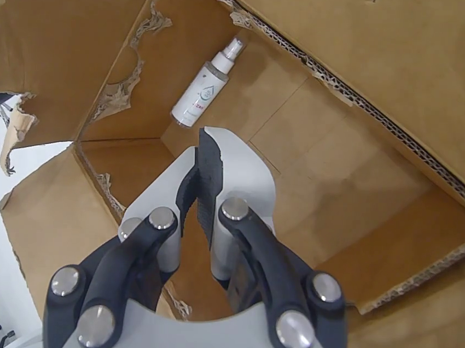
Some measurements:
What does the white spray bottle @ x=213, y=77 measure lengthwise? 13.9 cm.
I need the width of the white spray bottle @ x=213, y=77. 3.8 cm.
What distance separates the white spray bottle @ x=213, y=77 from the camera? 34.4 cm.
